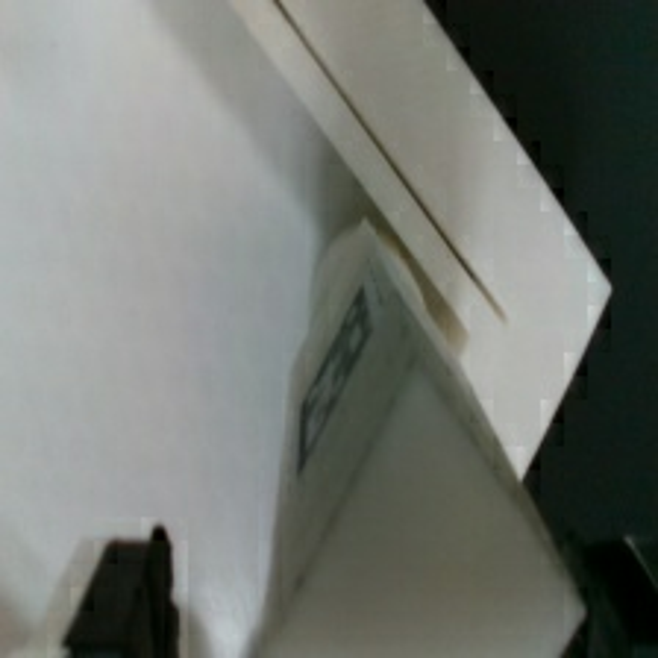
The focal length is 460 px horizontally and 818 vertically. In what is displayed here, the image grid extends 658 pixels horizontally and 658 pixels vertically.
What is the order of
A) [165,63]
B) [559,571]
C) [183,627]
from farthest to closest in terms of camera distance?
[183,627], [165,63], [559,571]

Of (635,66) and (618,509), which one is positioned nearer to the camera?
(635,66)

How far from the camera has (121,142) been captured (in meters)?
0.134

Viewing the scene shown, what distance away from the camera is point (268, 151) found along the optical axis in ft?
0.445

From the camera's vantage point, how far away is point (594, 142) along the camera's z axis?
14.0 centimetres

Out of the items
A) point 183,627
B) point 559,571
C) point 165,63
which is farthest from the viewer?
point 183,627

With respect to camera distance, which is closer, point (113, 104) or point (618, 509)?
point (113, 104)

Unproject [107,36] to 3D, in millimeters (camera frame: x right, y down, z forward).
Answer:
(-63, -45, 130)

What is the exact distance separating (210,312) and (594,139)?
0.120m

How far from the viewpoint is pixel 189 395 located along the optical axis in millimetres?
146

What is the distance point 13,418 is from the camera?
14.5 cm

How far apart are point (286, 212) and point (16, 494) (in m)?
0.101

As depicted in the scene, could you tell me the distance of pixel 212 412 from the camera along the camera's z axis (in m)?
0.147

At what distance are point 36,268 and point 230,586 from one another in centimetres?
8.1

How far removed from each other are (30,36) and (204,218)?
55mm

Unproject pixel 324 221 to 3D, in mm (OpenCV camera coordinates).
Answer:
(-3, -17, 139)

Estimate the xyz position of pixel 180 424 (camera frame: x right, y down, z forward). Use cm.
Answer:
(-4.8, 1.8, 14.7)

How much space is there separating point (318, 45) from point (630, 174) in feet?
0.330

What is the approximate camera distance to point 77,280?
0.459ft

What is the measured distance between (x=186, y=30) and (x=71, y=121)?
36 millimetres

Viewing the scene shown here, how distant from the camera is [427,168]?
112 millimetres

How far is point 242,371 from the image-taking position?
14.5 centimetres

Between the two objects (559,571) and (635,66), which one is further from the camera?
(635,66)
